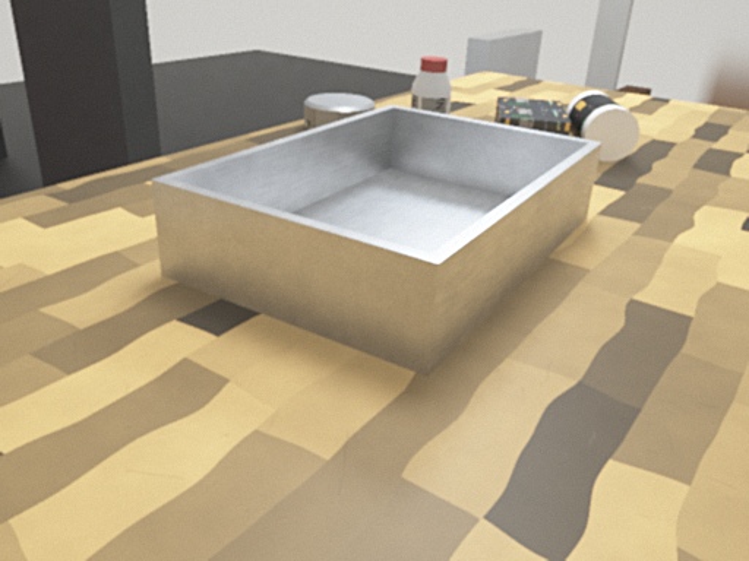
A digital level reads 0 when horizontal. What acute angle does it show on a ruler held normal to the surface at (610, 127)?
Approx. 0 deg.
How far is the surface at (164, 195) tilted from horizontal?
Approx. 90 deg.
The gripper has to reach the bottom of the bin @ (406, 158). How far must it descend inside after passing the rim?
Approx. 6.0 cm.
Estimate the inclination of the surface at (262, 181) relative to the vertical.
Approx. 0 deg.
